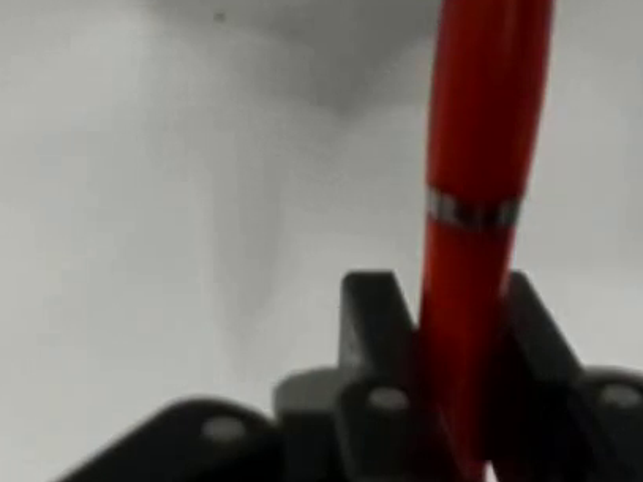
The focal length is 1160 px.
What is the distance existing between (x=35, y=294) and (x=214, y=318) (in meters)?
0.037

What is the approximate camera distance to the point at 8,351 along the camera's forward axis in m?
0.243

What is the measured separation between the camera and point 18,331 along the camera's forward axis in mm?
240

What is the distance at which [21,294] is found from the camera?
236mm

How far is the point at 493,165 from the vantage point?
0.140 metres

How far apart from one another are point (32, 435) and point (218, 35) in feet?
0.334

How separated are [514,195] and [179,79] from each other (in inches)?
3.59

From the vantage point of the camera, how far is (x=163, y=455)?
11.5 centimetres

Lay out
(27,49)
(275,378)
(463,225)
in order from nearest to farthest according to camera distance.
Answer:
1. (463,225)
2. (27,49)
3. (275,378)

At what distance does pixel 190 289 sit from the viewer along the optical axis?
237 mm

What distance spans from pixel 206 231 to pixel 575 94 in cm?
7.5

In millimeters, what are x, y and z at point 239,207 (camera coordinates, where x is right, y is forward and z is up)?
(-17, 228, 7)

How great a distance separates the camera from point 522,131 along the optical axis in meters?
0.140

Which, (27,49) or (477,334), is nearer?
(477,334)

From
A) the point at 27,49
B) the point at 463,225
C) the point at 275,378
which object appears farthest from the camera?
the point at 275,378

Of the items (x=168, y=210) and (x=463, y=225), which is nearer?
(x=463, y=225)

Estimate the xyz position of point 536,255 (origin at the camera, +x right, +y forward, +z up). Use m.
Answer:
(0.042, 0.235, -0.003)

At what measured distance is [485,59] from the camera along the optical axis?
136 mm

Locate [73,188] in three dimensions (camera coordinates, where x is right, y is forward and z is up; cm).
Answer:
(-4.9, 22.5, 1.0)

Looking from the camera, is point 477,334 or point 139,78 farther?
point 139,78

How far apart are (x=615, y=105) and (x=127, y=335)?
107mm

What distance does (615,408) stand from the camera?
12.9 cm

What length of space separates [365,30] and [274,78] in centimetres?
1.9
